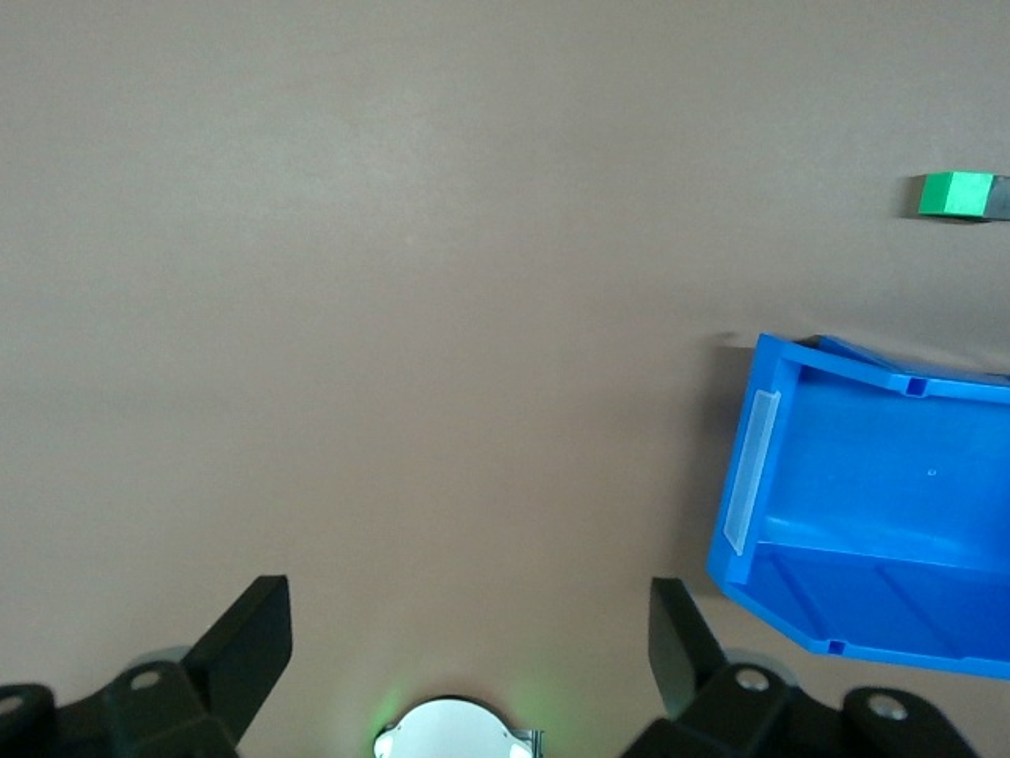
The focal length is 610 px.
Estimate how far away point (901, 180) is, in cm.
53.6
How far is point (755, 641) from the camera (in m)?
0.667
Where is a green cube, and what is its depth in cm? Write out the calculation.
Pixel: (955, 193)
Endpoints: (954, 215), (957, 172)
Span in the image = √((957 - 954)² + (215 - 172)²) = 43 px
Real span ≈ 3.4 cm
Depth = focal length × real span / span in the image = 610 × 3.4 / 43 = 48.2 cm
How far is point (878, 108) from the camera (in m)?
0.522
